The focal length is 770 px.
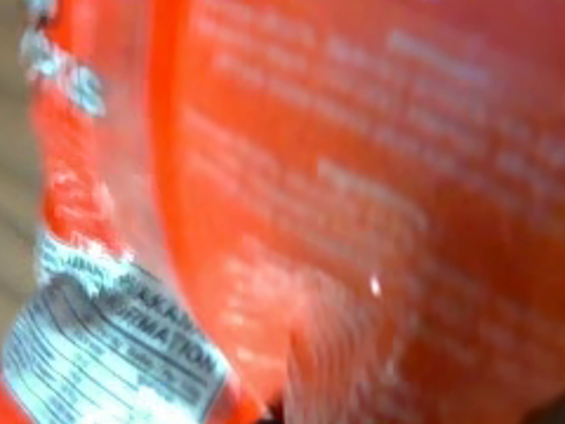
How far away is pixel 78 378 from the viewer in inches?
4.76

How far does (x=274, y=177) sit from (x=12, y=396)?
0.070 m

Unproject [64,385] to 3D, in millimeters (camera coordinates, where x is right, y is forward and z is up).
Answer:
(-34, 122, -27)

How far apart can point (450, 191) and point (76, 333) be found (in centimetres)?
7.0

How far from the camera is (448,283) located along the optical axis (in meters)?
0.078

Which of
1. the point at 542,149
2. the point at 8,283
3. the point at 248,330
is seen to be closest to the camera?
the point at 542,149

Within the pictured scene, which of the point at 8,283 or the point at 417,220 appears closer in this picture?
the point at 417,220

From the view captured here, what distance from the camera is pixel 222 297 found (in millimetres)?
98

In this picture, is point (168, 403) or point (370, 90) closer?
point (370, 90)

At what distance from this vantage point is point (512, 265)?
0.077 metres

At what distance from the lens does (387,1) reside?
0.261 feet

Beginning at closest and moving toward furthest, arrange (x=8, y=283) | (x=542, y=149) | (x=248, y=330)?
(x=542, y=149)
(x=248, y=330)
(x=8, y=283)

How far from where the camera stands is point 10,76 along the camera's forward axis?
0.449ft

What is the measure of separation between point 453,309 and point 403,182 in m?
0.014

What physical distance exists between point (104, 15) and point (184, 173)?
0.094 ft

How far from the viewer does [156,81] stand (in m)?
0.100

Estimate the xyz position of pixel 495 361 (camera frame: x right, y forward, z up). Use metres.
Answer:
(0.022, 0.078, -0.015)

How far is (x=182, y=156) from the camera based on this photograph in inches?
3.74

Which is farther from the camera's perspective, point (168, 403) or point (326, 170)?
point (168, 403)

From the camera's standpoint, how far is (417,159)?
0.078 meters

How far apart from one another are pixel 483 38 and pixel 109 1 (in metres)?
0.055

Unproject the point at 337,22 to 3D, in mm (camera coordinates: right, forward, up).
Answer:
(6, 82, 20)
